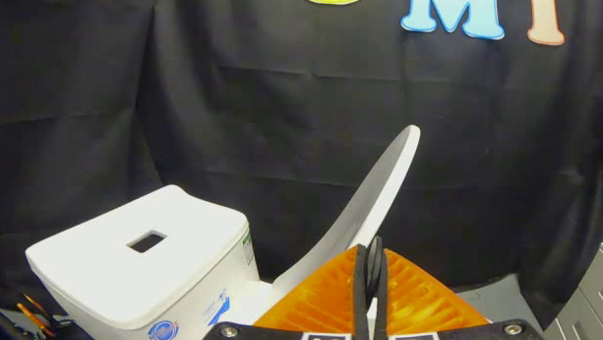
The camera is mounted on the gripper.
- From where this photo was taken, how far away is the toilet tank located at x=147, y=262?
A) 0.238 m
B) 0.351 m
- B) 0.351 m
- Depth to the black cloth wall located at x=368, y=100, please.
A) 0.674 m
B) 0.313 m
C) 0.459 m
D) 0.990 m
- D) 0.990 m
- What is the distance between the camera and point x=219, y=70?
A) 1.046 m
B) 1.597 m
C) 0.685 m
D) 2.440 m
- A) 1.046 m
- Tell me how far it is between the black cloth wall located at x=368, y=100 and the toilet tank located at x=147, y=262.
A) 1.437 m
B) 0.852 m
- B) 0.852 m
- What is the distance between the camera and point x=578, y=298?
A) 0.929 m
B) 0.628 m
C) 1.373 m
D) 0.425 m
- D) 0.425 m
